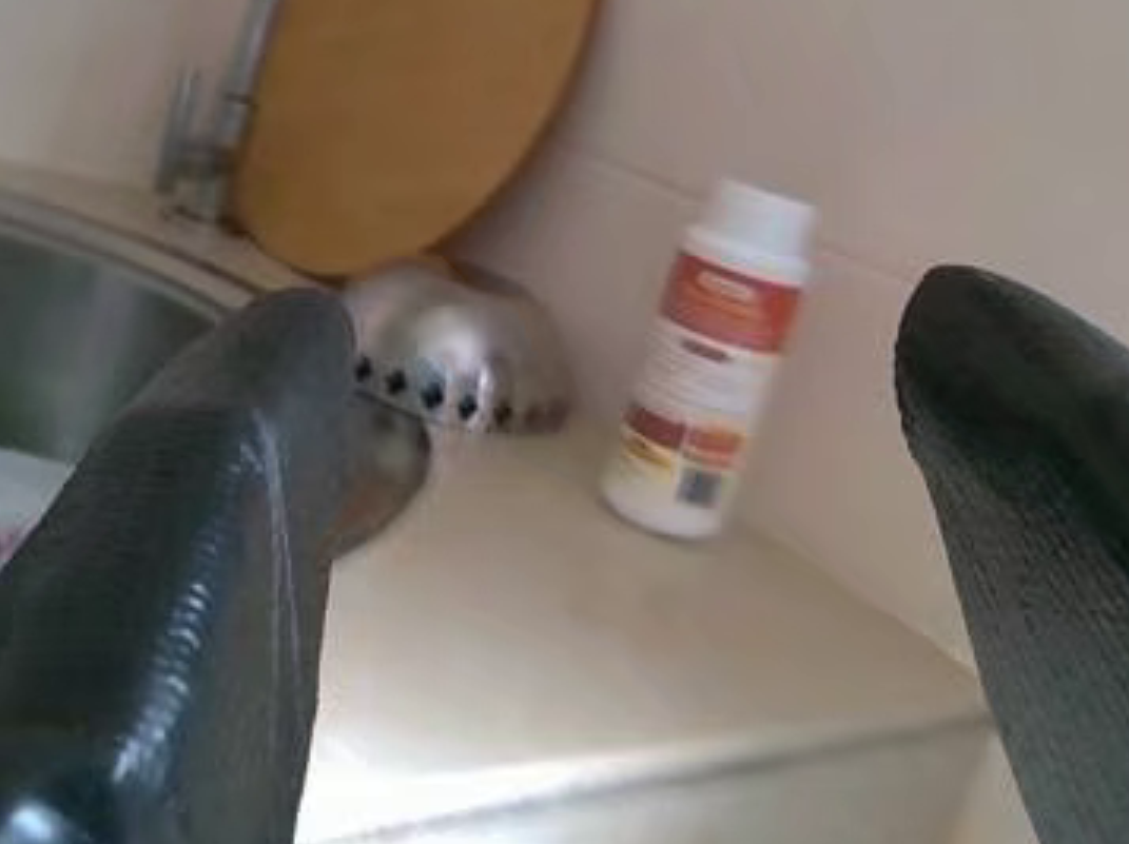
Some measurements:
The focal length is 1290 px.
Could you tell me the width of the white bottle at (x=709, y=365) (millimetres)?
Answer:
47 mm
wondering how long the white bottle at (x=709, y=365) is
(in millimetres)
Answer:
132 mm
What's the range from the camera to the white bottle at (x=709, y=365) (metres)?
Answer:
0.467 m
